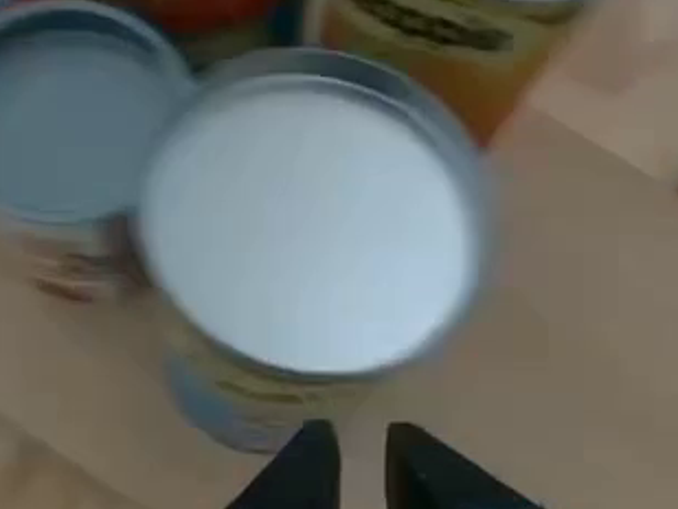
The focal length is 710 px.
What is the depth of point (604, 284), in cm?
25.1
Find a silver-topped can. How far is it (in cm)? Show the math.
Pixel: (314, 220)
Edges: (195, 97), (395, 367)
Span in pixels = sqrt((395 - 195)^2 + (367 - 97)^2) = 336 px
Real span ≈ 6.2 cm
Depth = focal length * real span / span in pixels = 710 * 6.2 / 336 = 13.1 cm
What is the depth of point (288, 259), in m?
0.126
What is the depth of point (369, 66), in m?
0.142
